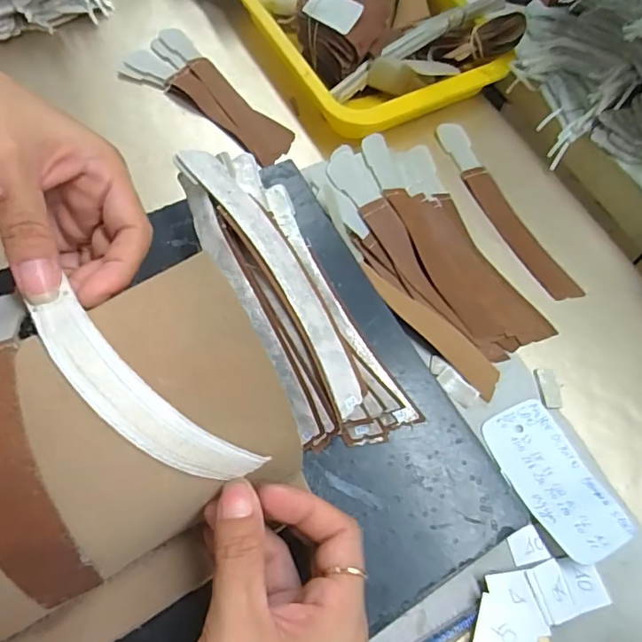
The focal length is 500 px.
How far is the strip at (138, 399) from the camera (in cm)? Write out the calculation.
Opposite edges: (26, 303), (228, 480)
True span ≈ 10.5 cm
Span in the image = sqrt((228 - 26)^2 + (480 - 303)^2) = 269 px
Distance = focal length * true span / span in the image = 500 * 10.5 / 269 = 19.5 cm
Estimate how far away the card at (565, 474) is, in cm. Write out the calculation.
Opposite edges: (501, 412), (611, 554)
True span ≈ 11.9 cm
Span in the image = sqrt((611 - 501)^2 + (554 - 412)^2) = 180 px
Distance = focal length * true span / span in the image = 500 * 11.9 / 180 = 33.1 cm
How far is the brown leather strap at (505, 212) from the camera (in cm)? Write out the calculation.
Opposite edges: (440, 125), (567, 298)
True span ≈ 18.6 cm
Span in the image = sqrt((567 - 440)^2 + (298 - 125)^2) = 215 px
Distance = focal length * true span / span in the image = 500 * 18.6 / 215 = 43.3 cm
